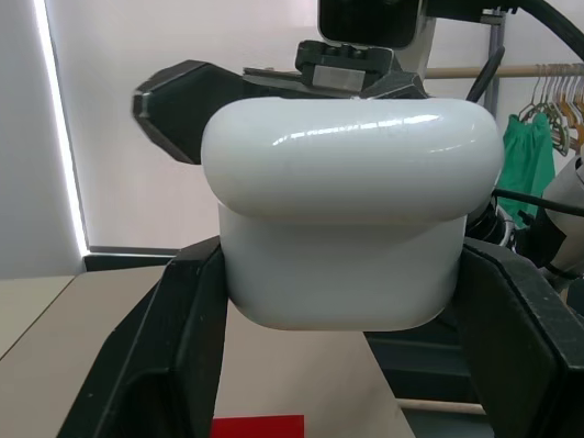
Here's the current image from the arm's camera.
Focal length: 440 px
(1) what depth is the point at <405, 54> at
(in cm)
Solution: 17.5 cm.
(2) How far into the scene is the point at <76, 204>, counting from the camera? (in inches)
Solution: 47.9 in.
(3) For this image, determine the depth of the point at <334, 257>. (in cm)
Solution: 8.6 cm.
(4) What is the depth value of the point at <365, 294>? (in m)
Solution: 0.088 m.
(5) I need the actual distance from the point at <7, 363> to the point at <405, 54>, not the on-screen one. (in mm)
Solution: 499 mm.
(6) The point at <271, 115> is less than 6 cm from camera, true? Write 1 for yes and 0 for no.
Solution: 0
